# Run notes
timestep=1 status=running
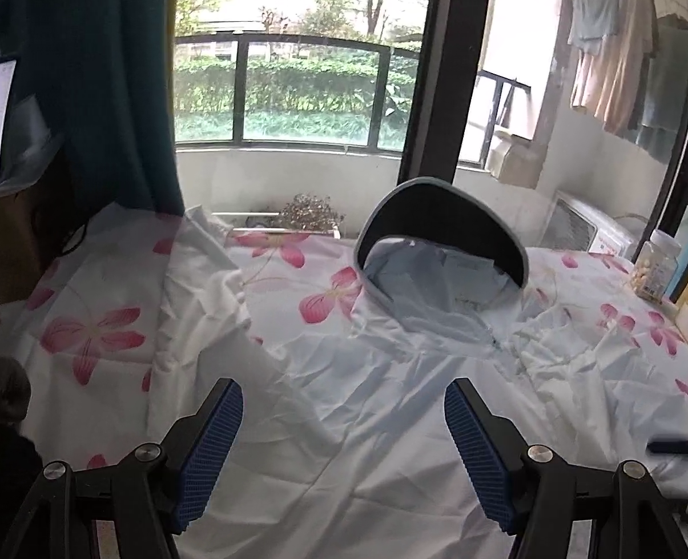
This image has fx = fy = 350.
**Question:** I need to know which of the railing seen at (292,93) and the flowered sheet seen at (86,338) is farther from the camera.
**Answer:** the railing

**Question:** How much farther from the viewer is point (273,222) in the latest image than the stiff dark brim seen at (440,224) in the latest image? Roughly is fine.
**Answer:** 1.3 meters

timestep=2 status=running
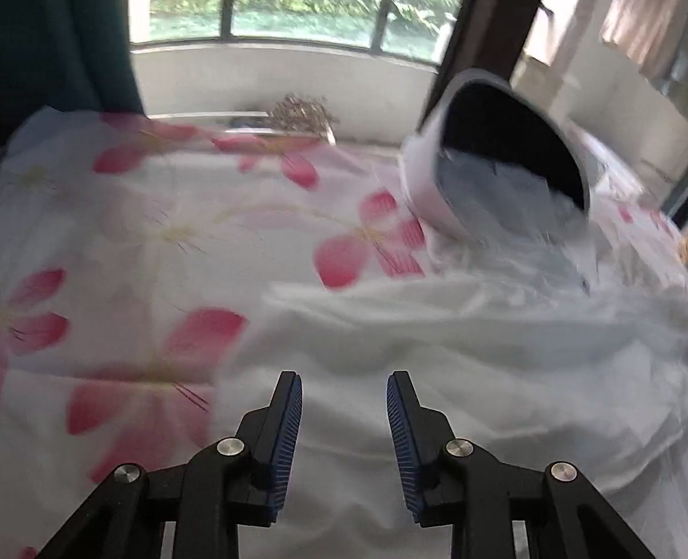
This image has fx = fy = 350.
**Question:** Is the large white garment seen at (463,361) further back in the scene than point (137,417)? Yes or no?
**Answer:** yes

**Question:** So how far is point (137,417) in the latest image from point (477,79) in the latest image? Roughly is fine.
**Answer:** 0.3 meters

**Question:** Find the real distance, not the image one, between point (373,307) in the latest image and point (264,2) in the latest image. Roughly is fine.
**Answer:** 1.7 meters

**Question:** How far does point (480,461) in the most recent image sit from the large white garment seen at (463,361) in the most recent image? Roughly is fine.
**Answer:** 0.1 meters

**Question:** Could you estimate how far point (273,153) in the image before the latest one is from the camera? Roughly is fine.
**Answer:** 1.7 meters

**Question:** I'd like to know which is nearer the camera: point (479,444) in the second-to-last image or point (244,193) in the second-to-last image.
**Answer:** point (479,444) in the second-to-last image

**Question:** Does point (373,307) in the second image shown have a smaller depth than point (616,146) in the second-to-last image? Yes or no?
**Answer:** yes

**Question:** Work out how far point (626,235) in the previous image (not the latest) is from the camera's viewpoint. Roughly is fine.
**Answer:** 1.5 meters

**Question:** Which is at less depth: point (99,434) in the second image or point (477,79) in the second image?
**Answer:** point (99,434) in the second image

